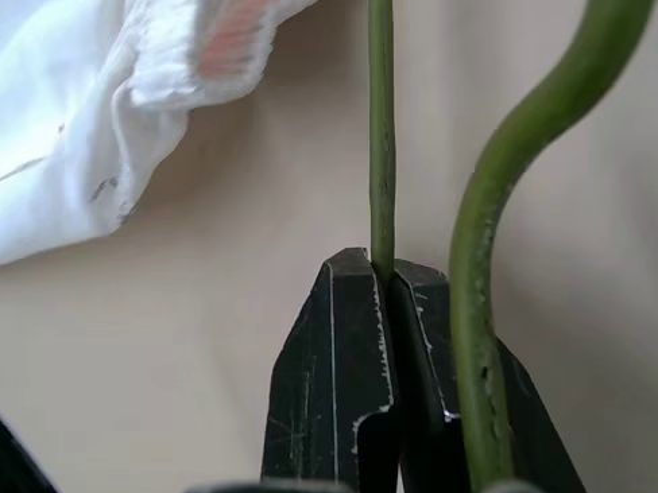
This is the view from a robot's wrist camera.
Operator: whether the surface at 558,109 is farther from the viewer than the surface at 611,284
Robot: no
Operator: Can you tell me whether the surface at 192,369 or the surface at 518,403 is closer to the camera?
Robot: surface at 518,403
Operator: From this vantage point, how far off is the surface at 274,419? In inches, please. Number only.
Robot: 2.5
Operator: Please verify whether the lens is less than 2 inches from the surface at 374,275.
Robot: no
Operator: Along the viewing direction, how far away is the surface at 398,472? In inches, please. Number only.
Robot: 2.5
Operator: Measure the straight-line distance from the surface at 274,419 to the surface at 374,275. In inches, please. Number only.
Robot: 1.0
